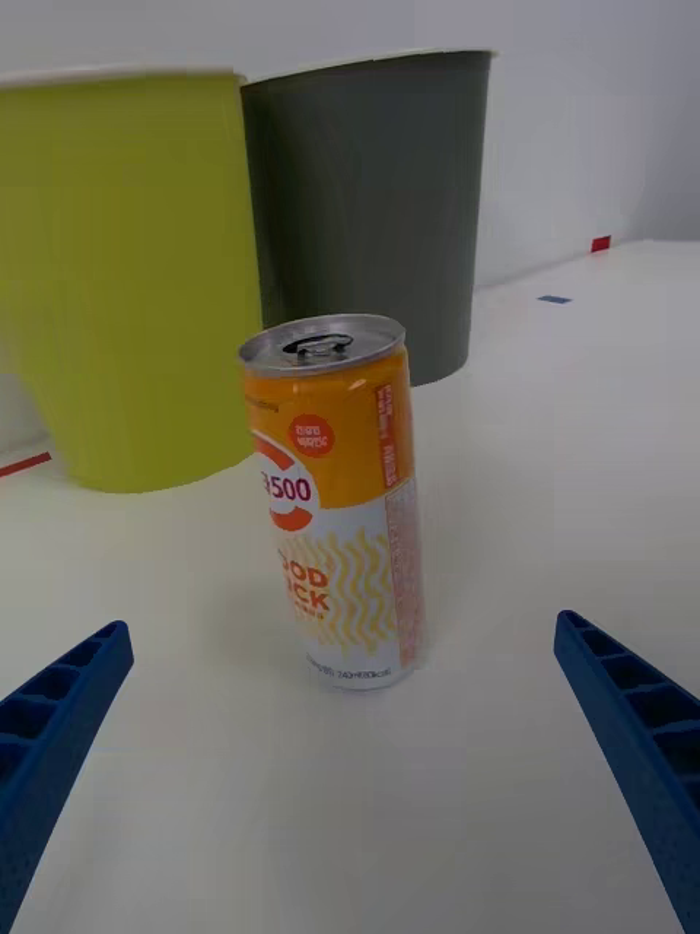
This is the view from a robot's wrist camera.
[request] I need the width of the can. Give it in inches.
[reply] 2 in
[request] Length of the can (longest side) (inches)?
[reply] 5 in
